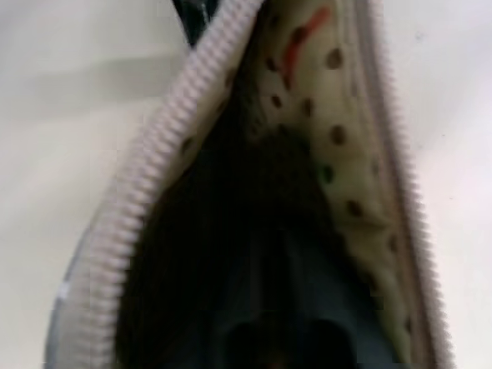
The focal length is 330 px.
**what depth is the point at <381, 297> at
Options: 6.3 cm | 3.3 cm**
6.3 cm

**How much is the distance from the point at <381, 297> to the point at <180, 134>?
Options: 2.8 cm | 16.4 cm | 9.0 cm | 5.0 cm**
5.0 cm

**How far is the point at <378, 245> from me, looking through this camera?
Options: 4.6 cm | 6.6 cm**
6.6 cm

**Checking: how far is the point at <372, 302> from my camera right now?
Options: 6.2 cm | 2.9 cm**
6.2 cm

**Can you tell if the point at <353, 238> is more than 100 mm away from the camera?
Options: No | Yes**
No

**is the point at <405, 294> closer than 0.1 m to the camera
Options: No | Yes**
Yes

